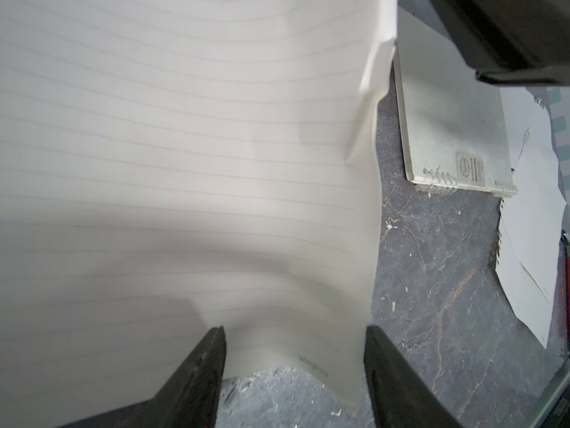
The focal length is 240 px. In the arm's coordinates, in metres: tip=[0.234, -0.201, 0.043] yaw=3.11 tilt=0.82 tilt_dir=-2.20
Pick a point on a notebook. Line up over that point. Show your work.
Notebook: pixel (454, 138)
Going straight down, the gripper lands at: (259, 324)
Offset right in the image ≈ 0.201 m
Offset up in the image ≈ 0.138 m
Image right, in the arm's axes = (cos(yaw), sin(yaw)) = (cos(3.11), sin(3.11)) = (-1.000, 0.032)
Image up, in the arm's axes = (-sin(yaw), cos(yaw)) = (-0.032, -1.000)
Move = offset right * image right + offset up * image up = 0.201 * (-1.000, 0.032) + 0.138 * (-0.032, -1.000) = (-0.205, -0.132) m
New position = tip + move = (0.234, -0.201) + (-0.205, -0.132) = (0.029, -0.333) m
Length of the move = sqrt((-0.205)^2 + (-0.132)^2) = 0.244 m
Lined up before moving (within 0.02 m)? 0.244 >= 0.02, so no
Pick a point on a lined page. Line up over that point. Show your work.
Lined page: pixel (162, 176)
Going straight down, the gripper lands at: (259, 324)
Offset right in the image ≈ -0.049 m
Offset up in the image ≈ 0.064 m
Image right, in the arm's axes = (cos(yaw), sin(yaw)) = (cos(3.11), sin(3.11)) = (-1.000, 0.032)
Image up, in the arm's axes = (-sin(yaw), cos(yaw)) = (-0.032, -1.000)
Move = offset right * image right + offset up * image up = -0.049 * (-1.000, 0.032) + 0.064 * (-0.032, -1.000) = (0.047, -0.066) m
New position = tip + move = (0.234, -0.201) + (0.047, -0.066) = (0.281, -0.267) m
Length of the move = sqrt(0.047^2 + (-0.066)^2) = 0.081 m
Lined up before moving (within 0.02 m)? 0.081 >= 0.02, so no
